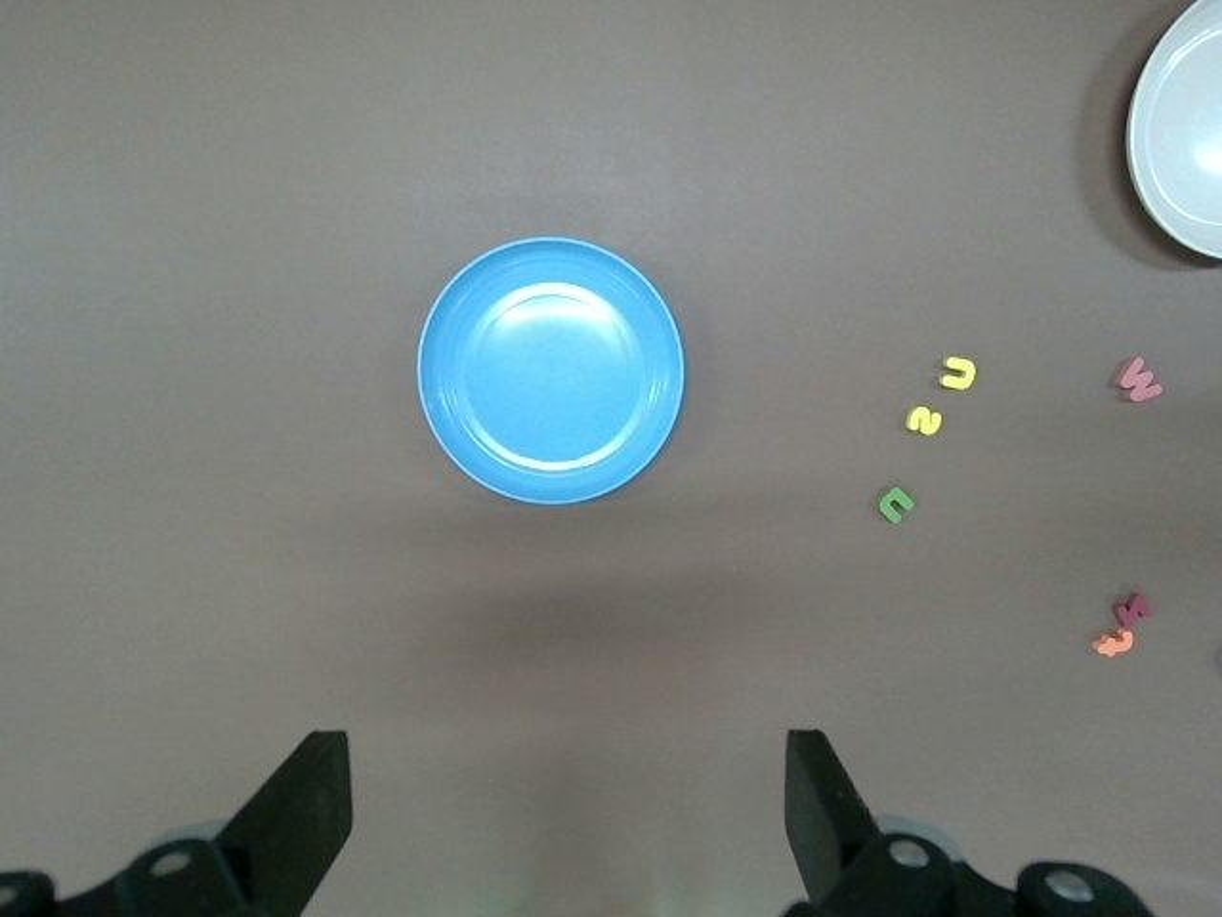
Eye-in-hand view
Prompt: Looking at the picture, what's the actual width of the blue plate in centimeters? Round it. Don't use digits.
Response: twenty centimetres

Prompt: Need depth of the blue plate from the camera. I need it in centimeters. Round it. Don't use digits.
Response: fifty-seven centimetres

